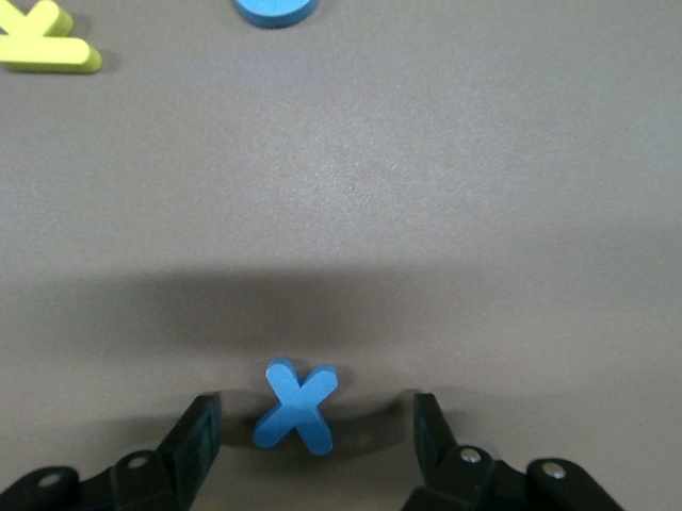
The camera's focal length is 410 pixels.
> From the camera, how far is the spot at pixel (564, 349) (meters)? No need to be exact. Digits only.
0.15
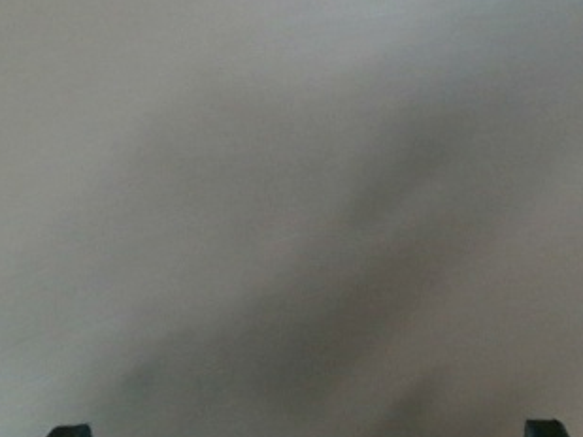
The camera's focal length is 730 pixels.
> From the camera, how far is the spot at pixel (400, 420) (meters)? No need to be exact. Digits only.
0.24
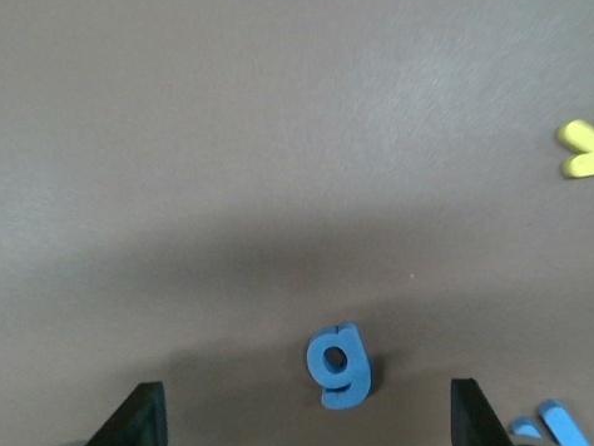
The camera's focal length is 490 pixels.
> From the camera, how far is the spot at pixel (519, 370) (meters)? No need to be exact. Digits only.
0.20
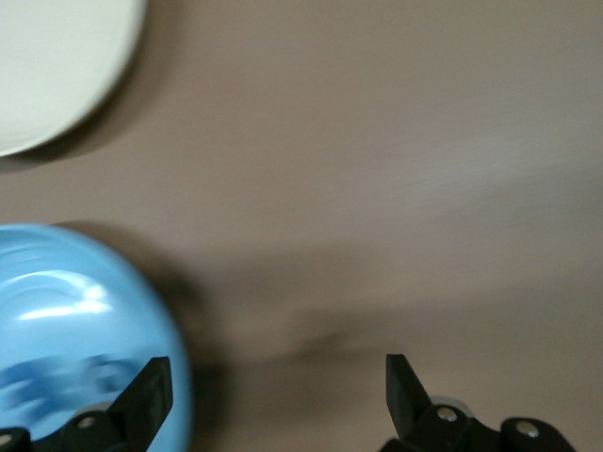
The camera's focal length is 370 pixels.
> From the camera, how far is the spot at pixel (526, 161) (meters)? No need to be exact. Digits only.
0.20
